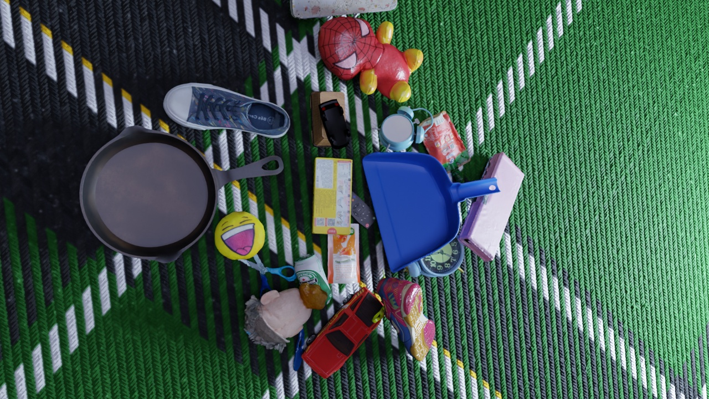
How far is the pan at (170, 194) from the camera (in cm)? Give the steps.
Edge pixels: (113, 139), (278, 174)
Real span: about 31.2 cm
Span in the image = sqrt((278 - 113)^2 + (174 - 139)^2) = 169 px
Focal length: about 510 px
Distance = focal length * real span / span in the image = 510 * 31.2 / 169 = 94.2 cm
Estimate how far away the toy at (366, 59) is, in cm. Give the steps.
Edge pixels: (317, 38), (421, 65)
Real span: about 21.1 cm
Span in the image = sqrt((421 - 317)^2 + (65 - 38)^2) = 107 px
Distance = focal length * real span / span in the image = 510 * 21.1 / 107 = 100.6 cm
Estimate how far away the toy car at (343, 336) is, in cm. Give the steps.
Edge pixels: (378, 295), (311, 369)
Real span: about 19.9 cm
Span in the image = sqrt((378 - 311)^2 + (369 - 295)^2) = 100 px
Distance = focal length * real span / span in the image = 510 * 19.9 / 100 = 101.5 cm
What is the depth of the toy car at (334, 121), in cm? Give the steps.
Edge pixels: (327, 101), (342, 148)
Real span: about 9.3 cm
Span in the image = sqrt((342 - 327)^2 + (148 - 101)^2) = 49 px
Distance = focal length * real span / span in the image = 510 * 9.3 / 49 = 96.8 cm
